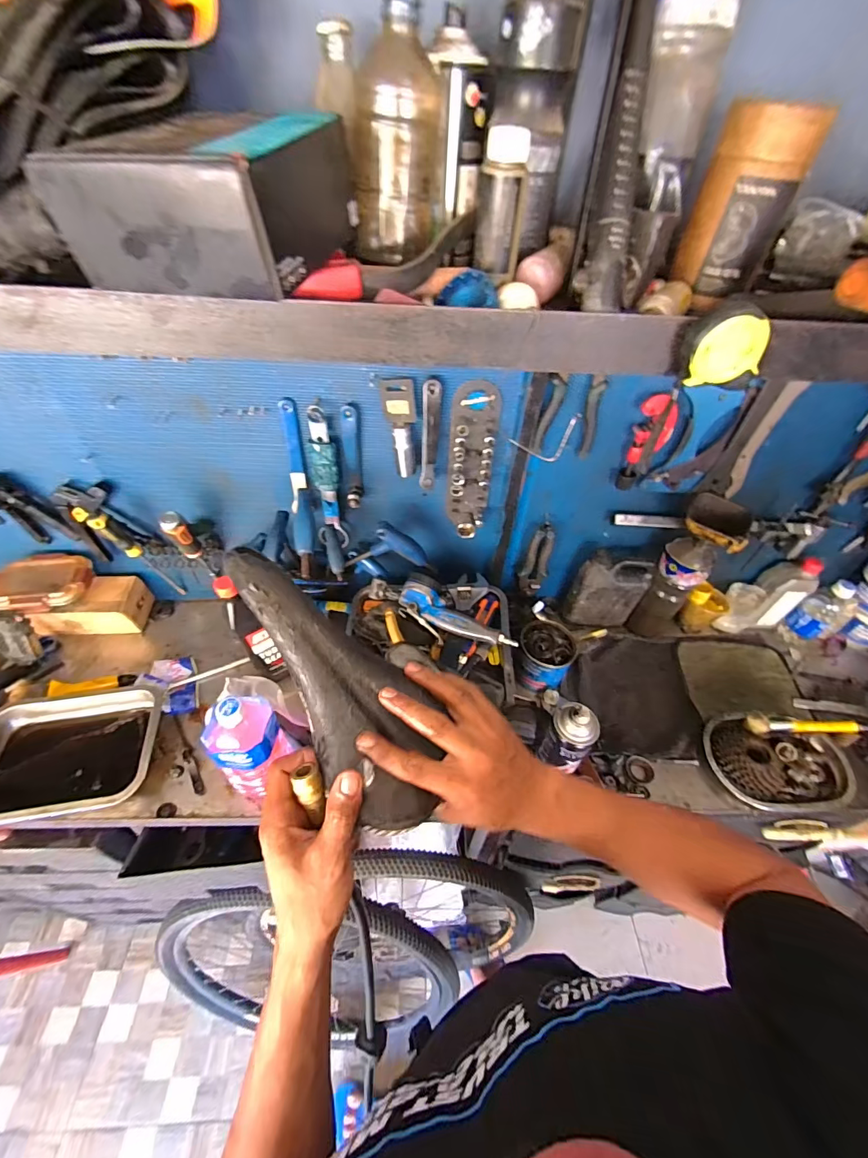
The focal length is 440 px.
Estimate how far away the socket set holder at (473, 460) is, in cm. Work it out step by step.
Edges: (480, 381), (463, 539)
Real size ~ 25.0 cm
Size in the image = sqrt((480 - 463)**2 + (539 - 381)**2) = 159 px
Depth = focal length * real size / size in the image = 440 * 25.0 / 159 = 69.2 cm
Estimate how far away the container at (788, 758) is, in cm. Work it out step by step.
Edges: (702, 751), (856, 788)
Real size ~ 25.6 cm
Size in the image = sqrt((856 - 702)**2 + (788 - 751)**2) = 158 px
Depth = focal length * real size / size in the image = 440 * 25.6 / 158 = 71.3 cm
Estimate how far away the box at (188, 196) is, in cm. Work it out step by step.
Edges: (33, 192), (353, 192)
Real size ~ 24.9 cm
Size in the image = 353 - 33 = 320 px
Depth = focal length * real size / size in the image = 440 * 24.9 / 320 = 34.2 cm
